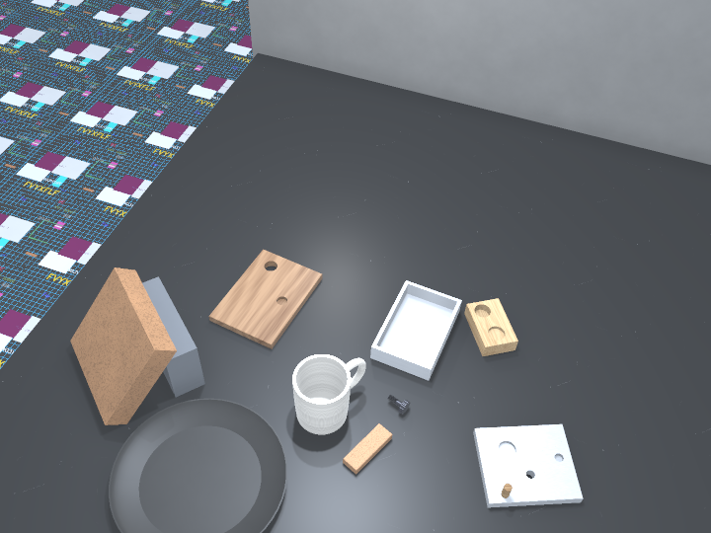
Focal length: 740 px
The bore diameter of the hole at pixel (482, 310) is 1 inch.
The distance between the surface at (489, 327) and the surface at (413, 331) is 4 inches.
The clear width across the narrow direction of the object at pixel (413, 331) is 3 inches.
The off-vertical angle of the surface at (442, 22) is 0 degrees.
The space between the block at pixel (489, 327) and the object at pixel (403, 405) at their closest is 5 inches.
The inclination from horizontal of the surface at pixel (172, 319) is 0 degrees.
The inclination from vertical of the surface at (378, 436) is 90 degrees.
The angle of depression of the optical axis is 49 degrees.
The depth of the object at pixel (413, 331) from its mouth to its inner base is 1 inch.
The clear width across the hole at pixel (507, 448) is 1 inch.
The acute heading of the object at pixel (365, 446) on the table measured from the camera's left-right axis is 47 degrees.
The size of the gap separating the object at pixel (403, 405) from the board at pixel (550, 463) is 4 inches.
